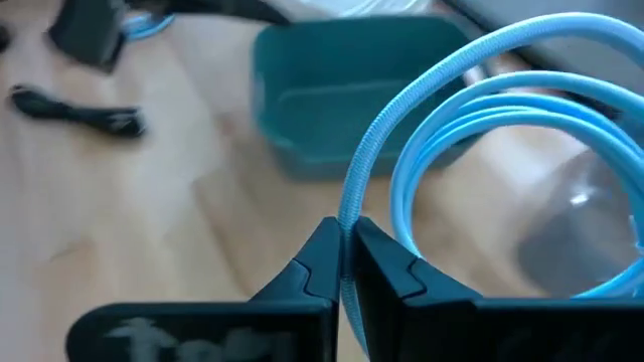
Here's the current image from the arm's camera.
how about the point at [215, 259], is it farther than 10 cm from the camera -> yes
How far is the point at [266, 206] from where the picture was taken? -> 29.7 cm
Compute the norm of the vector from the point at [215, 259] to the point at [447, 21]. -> 30.5 cm
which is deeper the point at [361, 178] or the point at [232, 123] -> the point at [232, 123]
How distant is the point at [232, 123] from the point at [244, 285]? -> 16.9 cm
